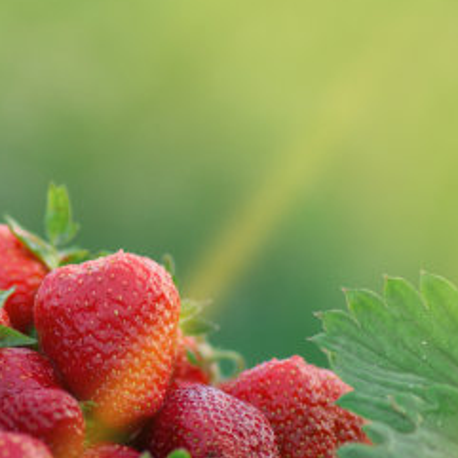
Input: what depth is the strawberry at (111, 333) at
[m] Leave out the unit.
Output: 0.440
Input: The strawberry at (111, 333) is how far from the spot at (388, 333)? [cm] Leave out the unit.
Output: 6.9
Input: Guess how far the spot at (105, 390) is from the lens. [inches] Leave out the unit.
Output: 17.3
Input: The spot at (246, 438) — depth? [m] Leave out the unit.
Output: 0.437
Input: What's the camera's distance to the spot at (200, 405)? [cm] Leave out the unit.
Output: 44.5
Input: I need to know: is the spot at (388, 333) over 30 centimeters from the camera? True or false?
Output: True.
